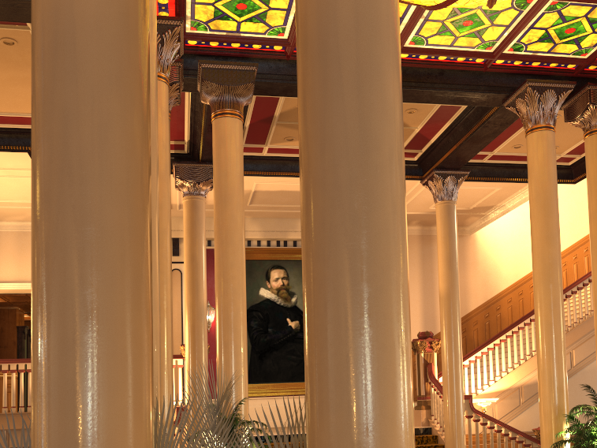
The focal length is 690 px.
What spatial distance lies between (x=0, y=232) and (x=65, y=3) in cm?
1469

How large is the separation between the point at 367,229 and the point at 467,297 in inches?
612

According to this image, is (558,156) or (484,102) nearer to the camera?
(484,102)

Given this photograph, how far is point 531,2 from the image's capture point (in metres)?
7.78

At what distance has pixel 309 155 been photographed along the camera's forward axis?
227cm

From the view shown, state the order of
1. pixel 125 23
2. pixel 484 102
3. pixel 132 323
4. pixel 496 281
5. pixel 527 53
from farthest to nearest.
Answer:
pixel 496 281 → pixel 484 102 → pixel 527 53 → pixel 125 23 → pixel 132 323

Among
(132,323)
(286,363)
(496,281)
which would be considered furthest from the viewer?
(496,281)

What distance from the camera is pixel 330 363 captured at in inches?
80.9

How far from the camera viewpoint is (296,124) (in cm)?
1070

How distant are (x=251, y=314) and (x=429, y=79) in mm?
8214

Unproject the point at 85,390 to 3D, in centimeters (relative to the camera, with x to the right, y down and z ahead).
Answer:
(-59, 46, 188)

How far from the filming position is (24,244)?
15603 millimetres

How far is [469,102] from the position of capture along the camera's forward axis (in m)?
9.39

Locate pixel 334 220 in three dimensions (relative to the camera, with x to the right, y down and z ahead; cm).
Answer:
(11, -1, 216)

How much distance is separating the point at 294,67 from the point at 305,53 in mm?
6499

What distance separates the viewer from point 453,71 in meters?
9.06

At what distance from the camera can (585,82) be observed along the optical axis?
369 inches

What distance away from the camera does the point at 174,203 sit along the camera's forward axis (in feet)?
48.4

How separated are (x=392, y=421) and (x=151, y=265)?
0.89 meters

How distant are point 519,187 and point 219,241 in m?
8.58

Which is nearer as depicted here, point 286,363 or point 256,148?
point 256,148

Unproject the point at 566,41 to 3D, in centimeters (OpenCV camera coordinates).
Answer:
(314, -211, 856)

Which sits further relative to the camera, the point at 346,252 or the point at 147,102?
the point at 147,102
